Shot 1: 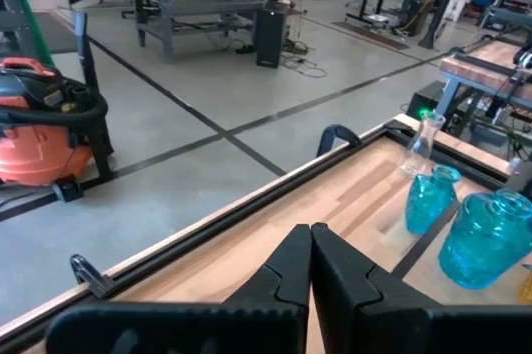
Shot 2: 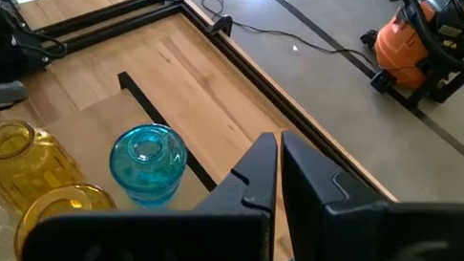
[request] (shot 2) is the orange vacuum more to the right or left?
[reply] right
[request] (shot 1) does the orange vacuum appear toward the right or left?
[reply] left
